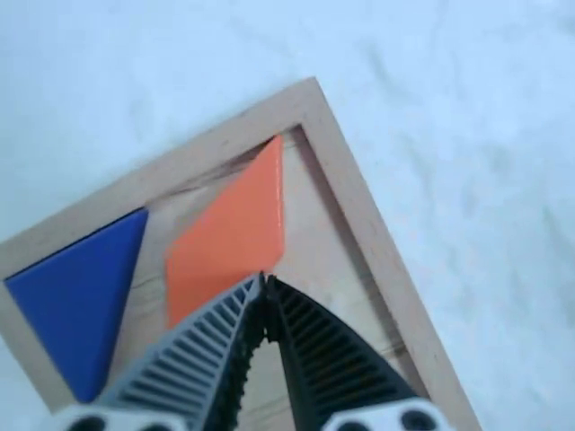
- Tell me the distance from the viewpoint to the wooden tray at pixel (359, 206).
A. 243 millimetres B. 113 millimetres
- B.
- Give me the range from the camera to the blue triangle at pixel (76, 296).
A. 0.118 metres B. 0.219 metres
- A.
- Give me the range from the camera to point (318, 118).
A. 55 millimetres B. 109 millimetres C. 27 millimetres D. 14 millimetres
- B.
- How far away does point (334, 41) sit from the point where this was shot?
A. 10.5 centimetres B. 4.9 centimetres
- A.
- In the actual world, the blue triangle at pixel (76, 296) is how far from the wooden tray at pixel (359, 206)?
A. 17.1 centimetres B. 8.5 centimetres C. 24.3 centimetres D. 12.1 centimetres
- B.
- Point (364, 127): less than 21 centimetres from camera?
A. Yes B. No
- A.
